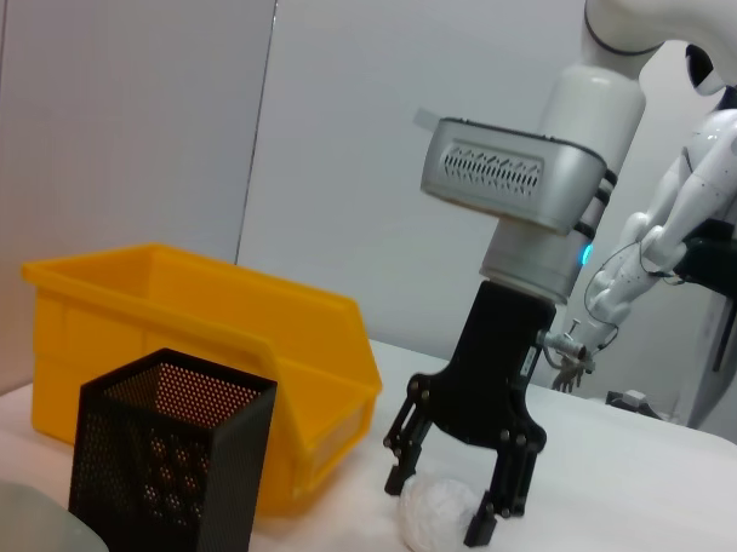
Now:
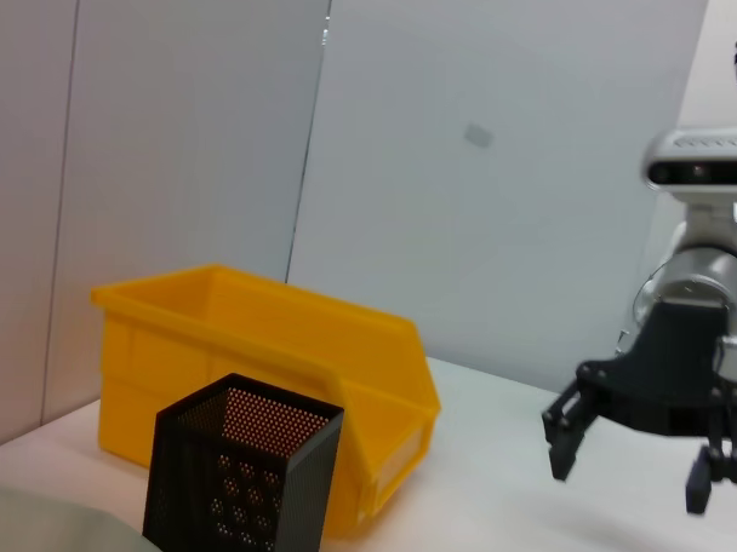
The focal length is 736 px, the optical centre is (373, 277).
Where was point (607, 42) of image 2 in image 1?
[553, 29]
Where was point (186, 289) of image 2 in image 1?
[123, 268]
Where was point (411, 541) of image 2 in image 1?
[348, 517]
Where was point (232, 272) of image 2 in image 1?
[172, 251]
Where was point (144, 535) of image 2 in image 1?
[70, 511]
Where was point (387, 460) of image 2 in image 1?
[323, 436]
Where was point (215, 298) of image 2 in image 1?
[155, 277]
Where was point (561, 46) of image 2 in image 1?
[508, 32]
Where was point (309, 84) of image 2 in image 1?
[257, 64]
